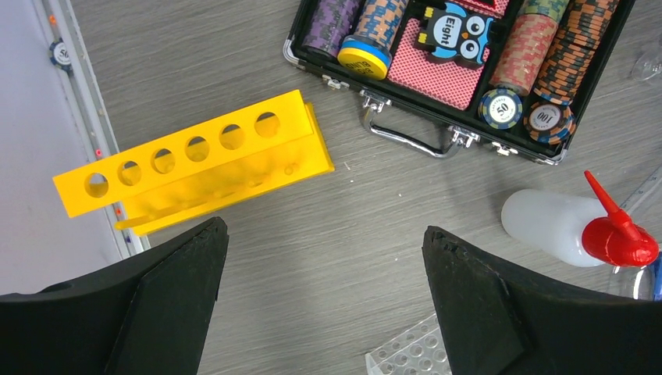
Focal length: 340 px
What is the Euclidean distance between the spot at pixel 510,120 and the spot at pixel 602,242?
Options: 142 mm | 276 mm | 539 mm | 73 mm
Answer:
142 mm
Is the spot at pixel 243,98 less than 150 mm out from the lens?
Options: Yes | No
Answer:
No
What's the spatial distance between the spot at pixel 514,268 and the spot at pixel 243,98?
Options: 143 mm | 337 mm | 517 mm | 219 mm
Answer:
337 mm
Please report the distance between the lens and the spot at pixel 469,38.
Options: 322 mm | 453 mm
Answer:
322 mm
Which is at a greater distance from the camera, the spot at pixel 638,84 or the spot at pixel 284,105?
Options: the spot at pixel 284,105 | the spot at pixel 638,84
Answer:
the spot at pixel 638,84
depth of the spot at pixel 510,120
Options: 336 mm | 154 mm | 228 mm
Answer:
336 mm
